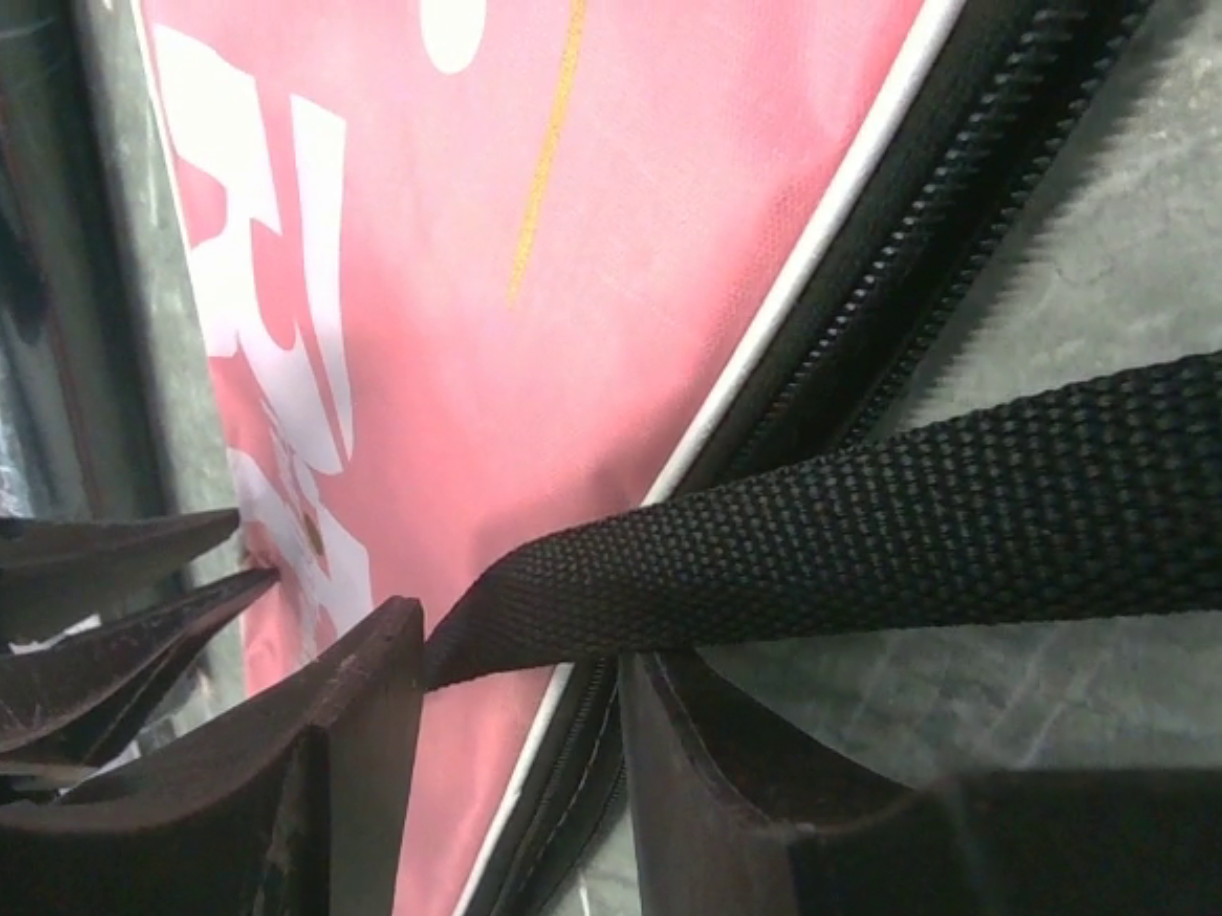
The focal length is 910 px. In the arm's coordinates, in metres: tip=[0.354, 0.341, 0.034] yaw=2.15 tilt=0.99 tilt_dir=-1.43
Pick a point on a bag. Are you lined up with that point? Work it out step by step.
Bag: at (587, 267)
Spot straight below the gripper: (515, 613)
Error right in the picture ≈ 0.006 m
Error up in the picture ≈ 0.057 m
Picture right, in the arm's axes = (cos(yaw), sin(yaw)) = (cos(2.15), sin(2.15)) = (-0.547, 0.837)
Picture up, in the arm's axes = (-sin(yaw), cos(yaw)) = (-0.837, -0.547)
Move = error right × picture right + error up × picture up = 0.006 × (-0.547, 0.837) + 0.057 × (-0.837, -0.547) = (-0.051, -0.026) m
Goal = tip + move = (0.354, 0.341) + (-0.051, -0.026) = (0.303, 0.315) m
Distance to move = √((-0.051)² + (-0.026)²) = 0.057 m
Lined up (within 0.02 m)? 0.057 ≥ 0.02, so no
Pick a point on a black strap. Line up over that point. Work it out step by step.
Black strap: at (1197, 483)
Spot straight below the gripper: (515, 613)
Error right in the picture ≈ 0.080 m
Error up in the picture ≈ 0.054 m
Picture right, in the arm's axes = (cos(yaw), sin(yaw)) = (cos(2.15), sin(2.15)) = (-0.547, 0.837)
Picture up, in the arm's axes = (-sin(yaw), cos(yaw)) = (-0.837, -0.547)
Move = error right × picture right + error up × picture up = 0.080 × (-0.547, 0.837) + 0.054 × (-0.837, -0.547) = (-0.089, 0.037) m
Goal = tip + move = (0.354, 0.341) + (-0.089, 0.037) = (0.265, 0.378) m
Distance to move = √((-0.089)² + 0.037²) = 0.096 m
Lined up already (within 0.02 m)? 0.096 ≥ 0.02, so no
